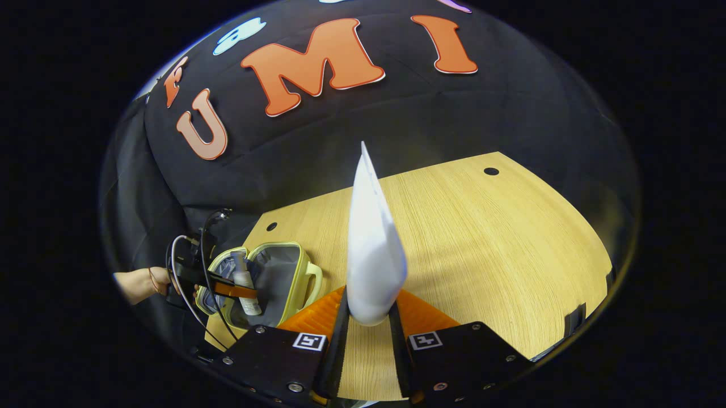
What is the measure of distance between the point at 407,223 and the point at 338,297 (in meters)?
0.357

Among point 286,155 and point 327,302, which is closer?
point 327,302

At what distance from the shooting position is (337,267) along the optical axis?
0.412 metres

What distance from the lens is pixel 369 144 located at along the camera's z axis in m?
0.537

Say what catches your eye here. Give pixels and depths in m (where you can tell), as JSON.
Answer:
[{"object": "suitcase", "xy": [295, 272]}, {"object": "pump bottle", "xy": [251, 306], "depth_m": 0.287}, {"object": "wooden table", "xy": [482, 238], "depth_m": 0.335}, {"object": "white tube", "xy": [371, 249]}]

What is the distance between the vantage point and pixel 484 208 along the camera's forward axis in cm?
39.2

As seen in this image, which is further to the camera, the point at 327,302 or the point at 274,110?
the point at 274,110

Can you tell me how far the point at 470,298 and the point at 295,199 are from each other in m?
0.677

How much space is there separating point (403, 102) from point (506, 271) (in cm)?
53.6

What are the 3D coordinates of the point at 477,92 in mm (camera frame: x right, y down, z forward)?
(360, -420, 370)

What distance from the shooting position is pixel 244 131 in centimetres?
44.9

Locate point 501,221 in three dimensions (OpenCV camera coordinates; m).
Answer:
(0.326, 0.034, 0.341)

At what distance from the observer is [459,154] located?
1.849ft

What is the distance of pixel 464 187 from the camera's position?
0.479 meters

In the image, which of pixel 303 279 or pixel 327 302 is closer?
pixel 327 302

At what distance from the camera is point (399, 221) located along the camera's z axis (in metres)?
0.469

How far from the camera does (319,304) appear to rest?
0.110m

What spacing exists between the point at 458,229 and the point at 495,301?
8.24 inches
